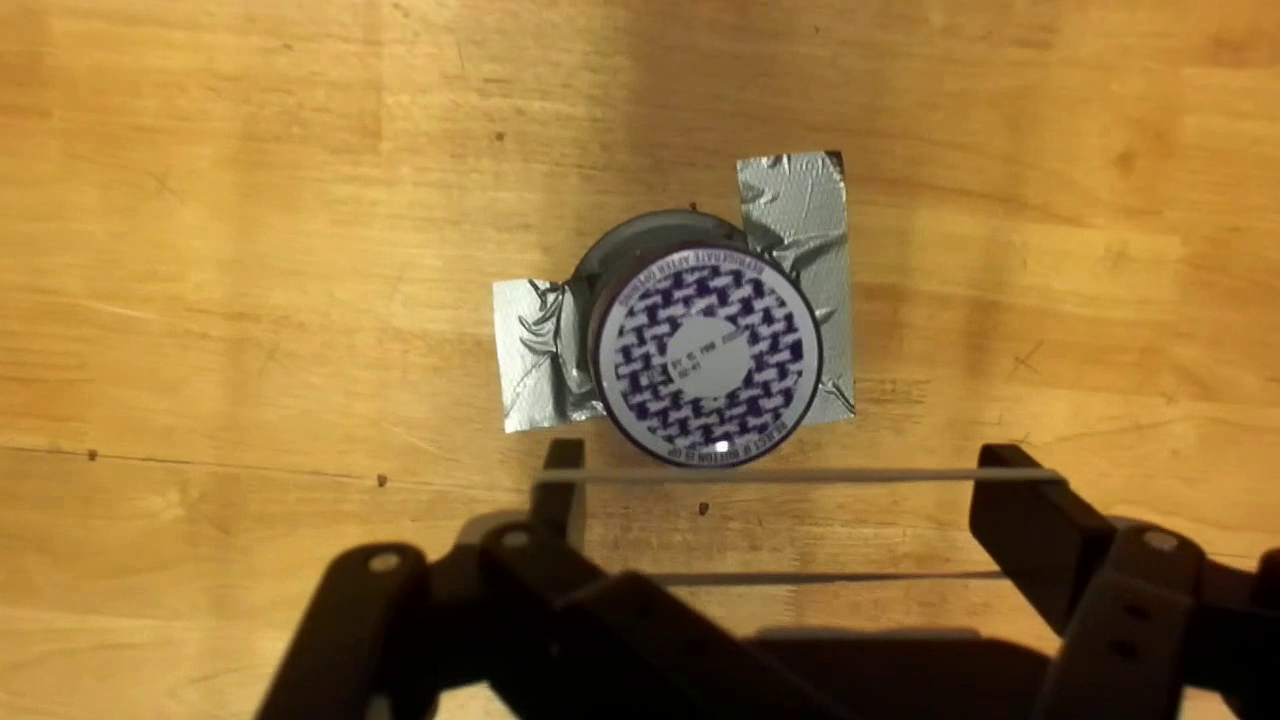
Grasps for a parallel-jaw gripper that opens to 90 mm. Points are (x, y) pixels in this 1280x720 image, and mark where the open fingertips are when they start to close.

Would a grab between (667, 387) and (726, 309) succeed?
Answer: No

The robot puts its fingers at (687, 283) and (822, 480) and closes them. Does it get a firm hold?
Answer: No

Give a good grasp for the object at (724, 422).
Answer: [[612, 453], [782, 241]]

